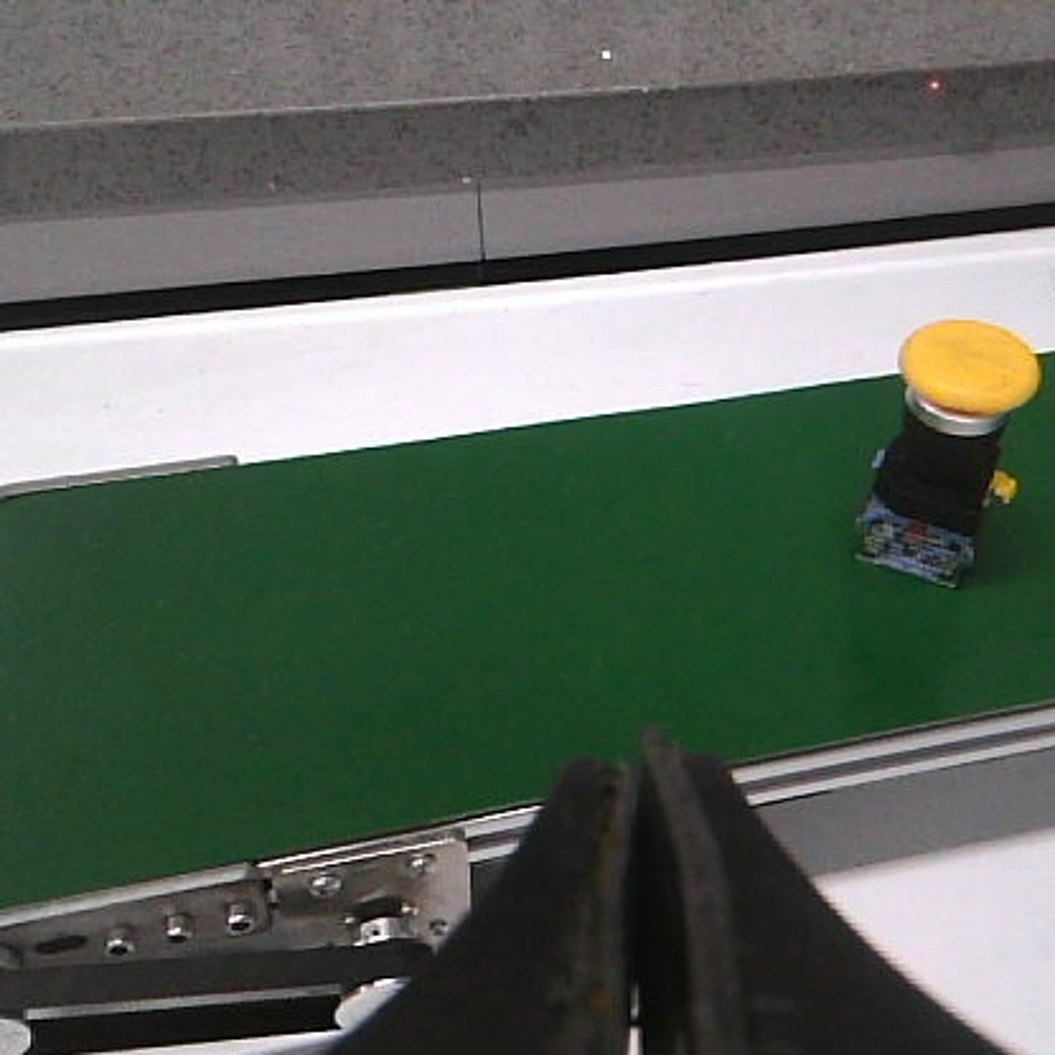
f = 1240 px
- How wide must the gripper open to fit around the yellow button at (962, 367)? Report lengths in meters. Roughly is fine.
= 0.04
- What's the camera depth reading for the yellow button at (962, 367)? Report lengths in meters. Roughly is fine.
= 0.33
